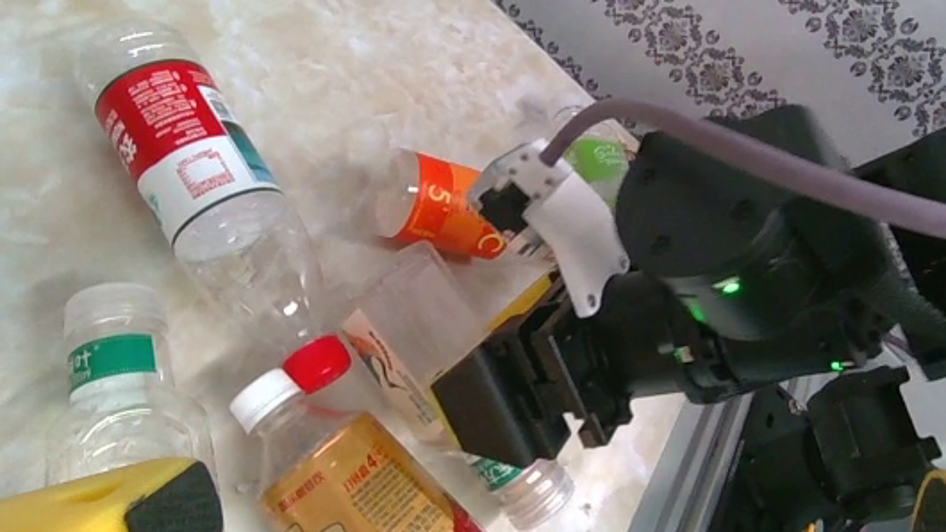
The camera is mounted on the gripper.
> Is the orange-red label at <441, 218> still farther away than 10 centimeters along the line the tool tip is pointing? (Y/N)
Y
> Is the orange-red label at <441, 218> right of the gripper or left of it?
Left
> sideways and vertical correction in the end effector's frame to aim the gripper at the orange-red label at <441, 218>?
Left: 7.7 centimeters; down: 10.9 centimeters
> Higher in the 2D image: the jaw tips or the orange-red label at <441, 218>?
The orange-red label at <441, 218>
